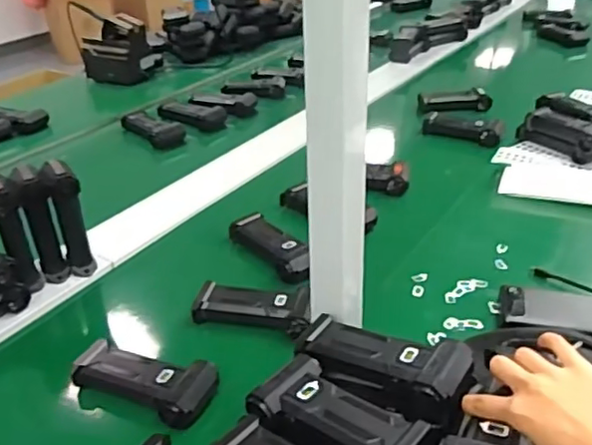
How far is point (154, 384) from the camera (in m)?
0.64
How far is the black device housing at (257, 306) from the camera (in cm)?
76.3
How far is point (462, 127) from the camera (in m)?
1.19
